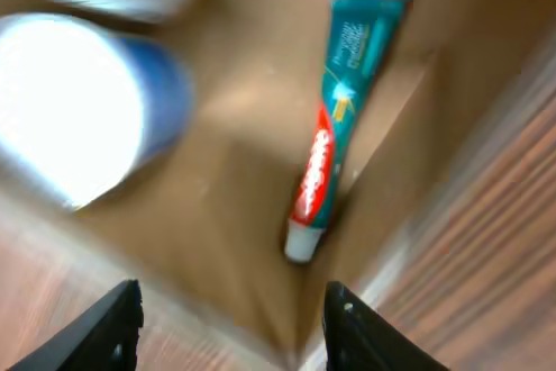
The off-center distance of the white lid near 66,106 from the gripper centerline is sixty-nine millimetres to the left.
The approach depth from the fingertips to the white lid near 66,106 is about seventy-seven millimetres.
